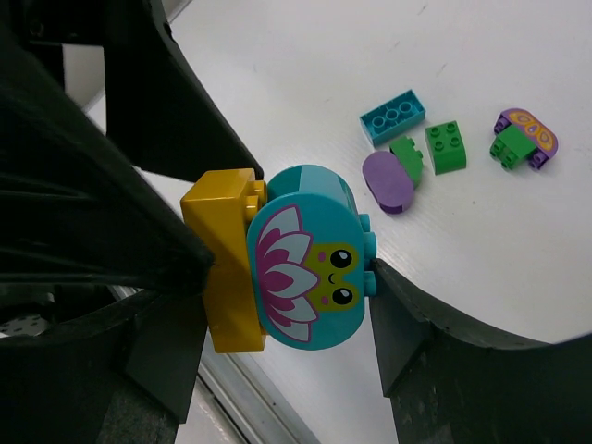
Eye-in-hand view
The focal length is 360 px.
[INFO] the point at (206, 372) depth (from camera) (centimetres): 40.2
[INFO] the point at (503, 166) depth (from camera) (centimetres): 36.3
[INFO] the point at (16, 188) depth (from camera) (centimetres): 8.5
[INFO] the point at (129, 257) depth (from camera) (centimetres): 9.5
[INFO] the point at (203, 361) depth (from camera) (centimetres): 40.6
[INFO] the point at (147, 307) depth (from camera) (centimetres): 9.2
